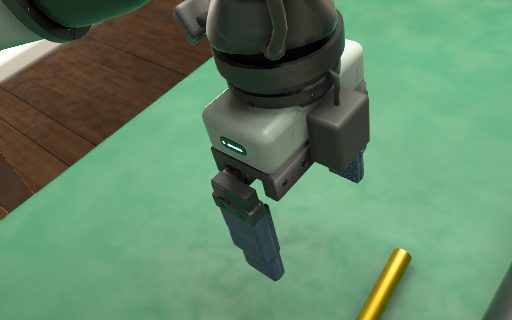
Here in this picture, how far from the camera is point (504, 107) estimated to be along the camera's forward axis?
0.500 m

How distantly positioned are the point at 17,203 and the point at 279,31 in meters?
0.994

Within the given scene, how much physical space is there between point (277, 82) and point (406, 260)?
0.756 feet

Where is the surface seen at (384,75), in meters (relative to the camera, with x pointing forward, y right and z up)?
(0.577, 0.161, 0.106)

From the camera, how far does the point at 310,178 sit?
48.0cm

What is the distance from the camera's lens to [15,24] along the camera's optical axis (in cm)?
20.6

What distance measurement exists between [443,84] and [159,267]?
1.255 feet

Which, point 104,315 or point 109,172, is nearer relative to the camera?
point 104,315

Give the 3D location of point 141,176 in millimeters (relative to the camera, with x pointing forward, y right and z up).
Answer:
(530, -132, -19)

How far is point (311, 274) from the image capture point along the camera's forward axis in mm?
402

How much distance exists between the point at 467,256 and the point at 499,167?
0.110 m

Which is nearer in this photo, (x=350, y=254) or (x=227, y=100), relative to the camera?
(x=227, y=100)

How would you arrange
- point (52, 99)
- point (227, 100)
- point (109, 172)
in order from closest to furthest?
1. point (227, 100)
2. point (109, 172)
3. point (52, 99)

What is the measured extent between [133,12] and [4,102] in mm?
880

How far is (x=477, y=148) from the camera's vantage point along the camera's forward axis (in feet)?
1.532

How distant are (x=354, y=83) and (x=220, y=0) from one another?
0.107 metres

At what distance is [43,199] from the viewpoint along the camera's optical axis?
1.749 feet

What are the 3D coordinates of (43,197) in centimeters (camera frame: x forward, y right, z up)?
(53.5, -24.7, -4.4)

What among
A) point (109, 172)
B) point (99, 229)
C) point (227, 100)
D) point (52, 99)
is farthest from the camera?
point (52, 99)

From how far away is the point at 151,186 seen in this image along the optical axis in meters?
0.515

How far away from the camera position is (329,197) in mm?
458

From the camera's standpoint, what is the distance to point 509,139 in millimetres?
467

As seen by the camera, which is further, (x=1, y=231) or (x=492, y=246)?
(x=1, y=231)
